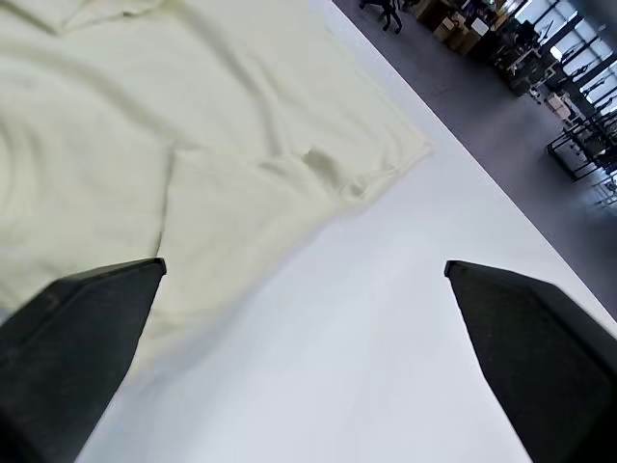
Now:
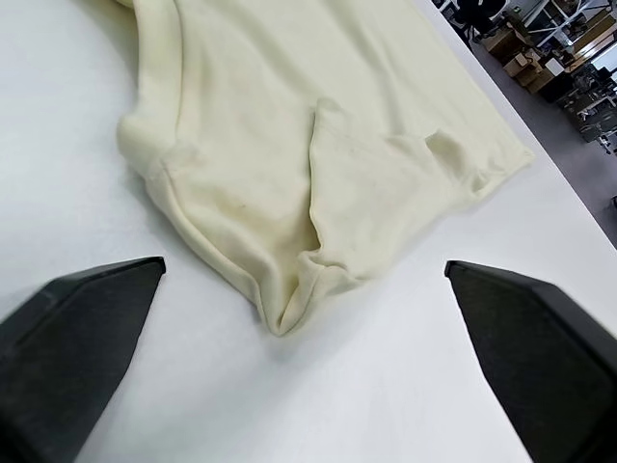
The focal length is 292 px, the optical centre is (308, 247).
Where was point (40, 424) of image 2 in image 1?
on the gripper
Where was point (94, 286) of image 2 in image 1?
on the gripper
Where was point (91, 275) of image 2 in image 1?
on the gripper
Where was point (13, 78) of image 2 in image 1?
out of view
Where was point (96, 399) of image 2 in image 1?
on the gripper
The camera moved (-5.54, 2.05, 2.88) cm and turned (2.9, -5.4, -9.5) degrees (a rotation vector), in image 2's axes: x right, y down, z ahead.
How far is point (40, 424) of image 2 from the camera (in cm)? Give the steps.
Same point in image 1: it moves with the camera, so can't triangulate
Depth ≈ 5.2 cm
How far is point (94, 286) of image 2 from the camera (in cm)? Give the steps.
Same point in image 1: it moves with the camera, so can't triangulate
Depth ≈ 6.7 cm
